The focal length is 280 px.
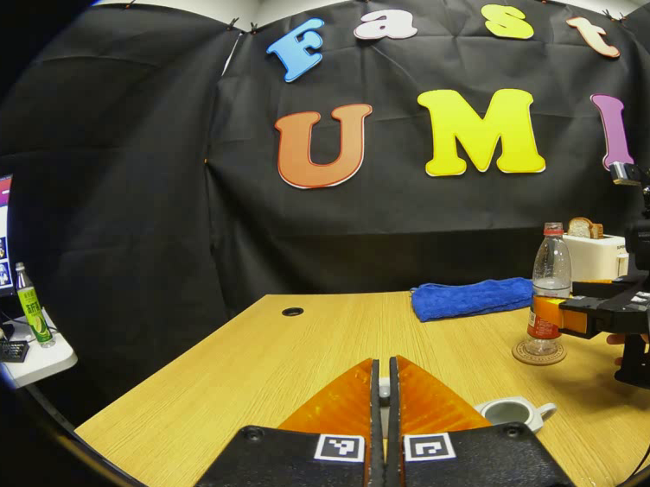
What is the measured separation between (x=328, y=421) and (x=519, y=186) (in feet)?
2.482

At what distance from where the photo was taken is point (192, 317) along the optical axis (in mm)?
776

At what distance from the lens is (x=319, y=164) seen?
2.588 ft

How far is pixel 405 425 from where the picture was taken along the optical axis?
79 millimetres

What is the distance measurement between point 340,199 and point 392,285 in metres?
0.312

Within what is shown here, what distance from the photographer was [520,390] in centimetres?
22.9

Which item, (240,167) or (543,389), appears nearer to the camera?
(543,389)

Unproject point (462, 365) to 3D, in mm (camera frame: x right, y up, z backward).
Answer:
(189, -203, -325)

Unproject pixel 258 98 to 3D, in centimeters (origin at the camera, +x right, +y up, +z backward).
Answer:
(-26.7, 57.5, -83.8)

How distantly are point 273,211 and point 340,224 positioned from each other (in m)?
0.216

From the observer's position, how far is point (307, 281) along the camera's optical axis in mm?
836

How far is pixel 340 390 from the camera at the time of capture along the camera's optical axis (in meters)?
0.112

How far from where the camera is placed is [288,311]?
643 millimetres

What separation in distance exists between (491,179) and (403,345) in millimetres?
538

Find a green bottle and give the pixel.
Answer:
(30, 311)

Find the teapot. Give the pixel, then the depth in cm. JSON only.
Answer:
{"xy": [519, 411], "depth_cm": 15.2}

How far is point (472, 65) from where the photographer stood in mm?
587

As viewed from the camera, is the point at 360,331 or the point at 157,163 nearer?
the point at 360,331

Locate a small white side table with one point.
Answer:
(39, 360)

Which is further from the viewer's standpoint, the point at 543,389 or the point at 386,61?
the point at 386,61
